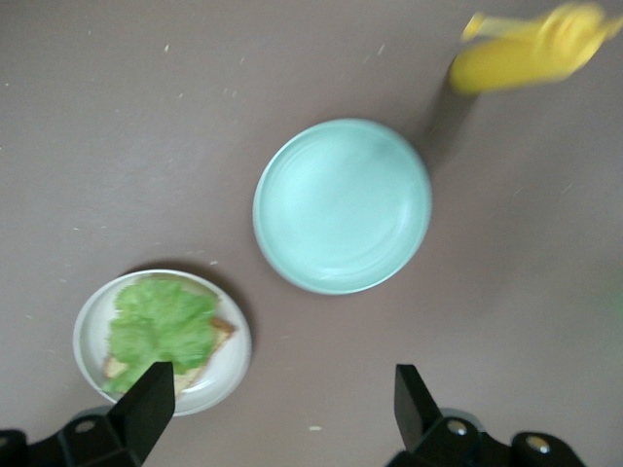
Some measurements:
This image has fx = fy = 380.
In a horizontally flipped copy of this photo, is the yellow squeeze bottle at pixel (537, 51) to the right or left of the lettuce? -> Left.
If this photo were mirrored by mistake, on which side of the yellow squeeze bottle at pixel (537, 51) would the lettuce appear, right or left? -> Right.
